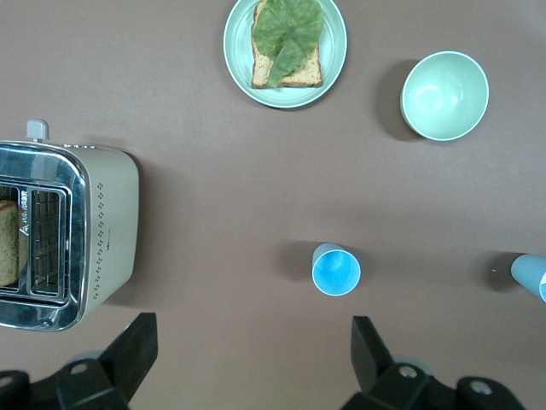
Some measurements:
Q1. which direction should the robot hand go, and how much, to face the toaster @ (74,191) straight on
A1. 9.6 in left and 2.4 in up.

Q2. Which way should I jog the tool to line it up with the cup @ (336,269), left or right?
A2. Right.

Q3. find the forward offset of the cup @ (336,269) from the fingertips along the gripper's axis
A3. 16.5 in.

